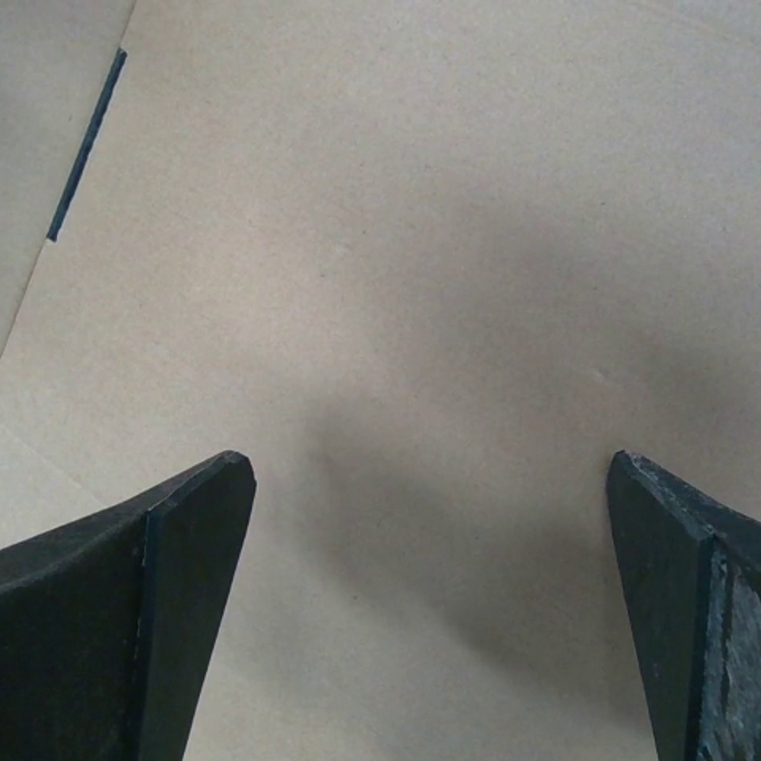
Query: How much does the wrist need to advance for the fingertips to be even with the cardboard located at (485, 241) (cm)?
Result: 4.8 cm ahead.
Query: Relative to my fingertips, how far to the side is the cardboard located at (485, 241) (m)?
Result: 0.014 m right.
